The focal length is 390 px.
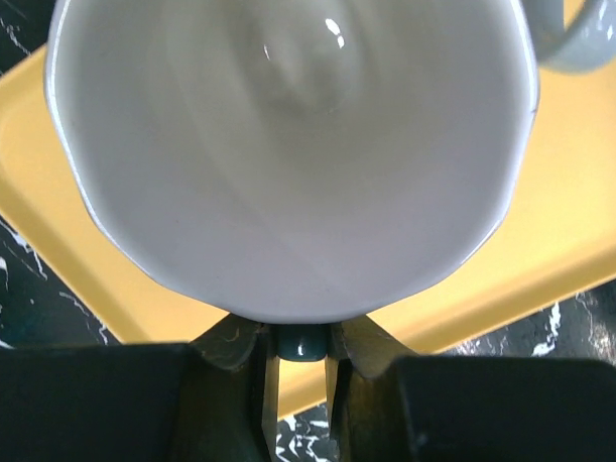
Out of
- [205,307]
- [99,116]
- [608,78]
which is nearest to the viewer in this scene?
[99,116]

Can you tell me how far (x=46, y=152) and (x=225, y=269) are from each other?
0.488 ft

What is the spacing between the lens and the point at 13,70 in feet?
0.538

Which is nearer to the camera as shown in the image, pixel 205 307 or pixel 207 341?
pixel 207 341

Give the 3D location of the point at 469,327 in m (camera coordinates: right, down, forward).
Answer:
(0.089, 0.053, 0.214)

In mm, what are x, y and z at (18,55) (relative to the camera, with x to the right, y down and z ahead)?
(-126, -76, 170)

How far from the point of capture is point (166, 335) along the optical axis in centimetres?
22.4

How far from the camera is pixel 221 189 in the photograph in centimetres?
9.0

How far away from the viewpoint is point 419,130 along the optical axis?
0.084 meters

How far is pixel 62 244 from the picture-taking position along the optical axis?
0.658 feet

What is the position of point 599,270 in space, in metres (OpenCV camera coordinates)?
(0.151, 0.021, 0.200)

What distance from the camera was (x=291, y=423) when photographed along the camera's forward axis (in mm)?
256

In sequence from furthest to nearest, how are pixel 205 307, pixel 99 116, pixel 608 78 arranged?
pixel 205 307 > pixel 608 78 > pixel 99 116

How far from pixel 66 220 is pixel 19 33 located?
0.084m

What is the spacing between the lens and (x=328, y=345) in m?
0.105

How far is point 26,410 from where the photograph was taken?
1.20 inches

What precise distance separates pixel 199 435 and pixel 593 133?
206mm

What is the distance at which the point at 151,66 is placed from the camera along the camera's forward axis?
0.259ft

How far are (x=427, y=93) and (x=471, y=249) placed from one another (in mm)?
34

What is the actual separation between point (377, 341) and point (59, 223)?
0.183 meters

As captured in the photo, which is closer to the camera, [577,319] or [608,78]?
[608,78]

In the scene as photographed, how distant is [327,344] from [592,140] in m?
0.161

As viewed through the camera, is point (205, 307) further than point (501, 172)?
Yes
